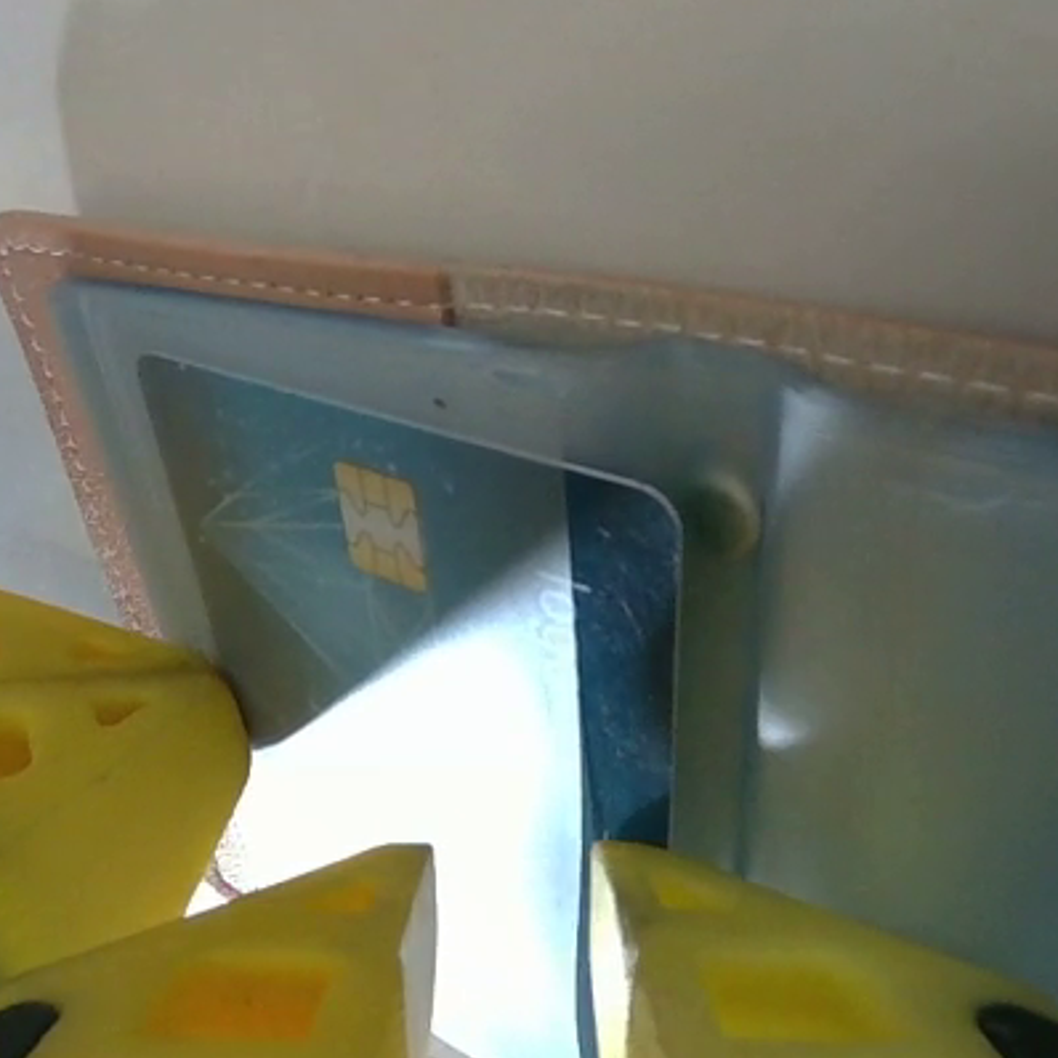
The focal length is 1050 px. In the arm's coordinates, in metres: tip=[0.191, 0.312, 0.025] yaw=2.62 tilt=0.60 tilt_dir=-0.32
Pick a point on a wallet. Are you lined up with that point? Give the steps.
Wallet: pixel (947, 634)
Spot straight below the gripper: (542, 863)
Error right in the image ≈ 0.027 m
Error up in the image ≈ 0.037 m
Image right, in the arm's axes = (cos(yaw), sin(yaw)) = (cos(2.62), sin(2.62)) = (-0.867, 0.498)
Image up, in the arm's axes = (-sin(yaw), cos(yaw)) = (-0.498, -0.867)
Move = error right × image right + error up × image up = 0.027 × (-0.867, 0.498) + 0.037 × (-0.498, -0.867) = (-0.042, -0.019) m
New position = tip + move = (0.191, 0.312) + (-0.042, -0.019) = (0.149, 0.293) m
Distance to move = √((-0.042)² + (-0.019)²) = 0.046 m
Lined up (within 0.02 m)? 0.046 ≥ 0.02, so no
